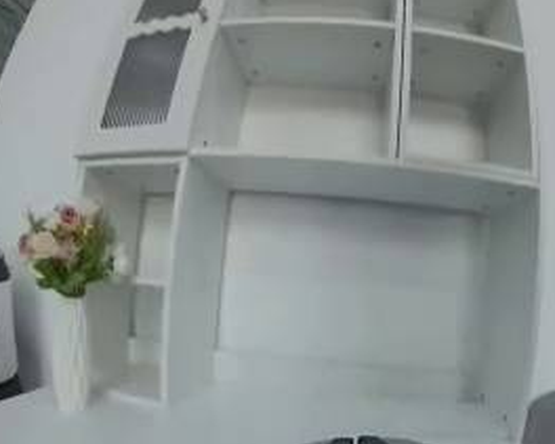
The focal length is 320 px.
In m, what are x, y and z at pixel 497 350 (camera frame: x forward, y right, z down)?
(0.560, 0.488, 0.278)

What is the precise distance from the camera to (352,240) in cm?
79.9

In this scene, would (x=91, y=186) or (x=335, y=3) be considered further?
(x=335, y=3)

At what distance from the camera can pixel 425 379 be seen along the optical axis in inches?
26.09

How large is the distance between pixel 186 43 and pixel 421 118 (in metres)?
0.609

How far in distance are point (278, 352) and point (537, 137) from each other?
78.0cm

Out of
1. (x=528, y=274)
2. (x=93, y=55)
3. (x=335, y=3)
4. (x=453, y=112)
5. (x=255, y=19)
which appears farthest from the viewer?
(x=93, y=55)

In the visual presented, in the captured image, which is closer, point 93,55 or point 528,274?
point 528,274

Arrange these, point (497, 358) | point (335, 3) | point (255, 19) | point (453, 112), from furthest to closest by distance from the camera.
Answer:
point (335, 3) → point (453, 112) → point (255, 19) → point (497, 358)

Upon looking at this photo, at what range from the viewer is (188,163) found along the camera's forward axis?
0.660 meters

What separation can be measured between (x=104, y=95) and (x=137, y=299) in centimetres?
53.9

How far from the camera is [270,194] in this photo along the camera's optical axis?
87.6cm

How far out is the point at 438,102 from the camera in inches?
31.95

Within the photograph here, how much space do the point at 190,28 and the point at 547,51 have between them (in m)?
1.070

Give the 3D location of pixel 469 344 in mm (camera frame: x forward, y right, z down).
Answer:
(667, 485, 302)

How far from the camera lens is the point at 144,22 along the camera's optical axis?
0.759m

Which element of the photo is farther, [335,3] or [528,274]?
[335,3]

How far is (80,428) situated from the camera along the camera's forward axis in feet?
1.497

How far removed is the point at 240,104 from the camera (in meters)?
0.896

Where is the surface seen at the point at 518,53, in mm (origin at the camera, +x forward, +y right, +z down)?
(557, 497, -403)

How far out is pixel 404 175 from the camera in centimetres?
59.6

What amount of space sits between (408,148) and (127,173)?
70.0cm

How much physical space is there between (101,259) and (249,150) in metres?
0.335
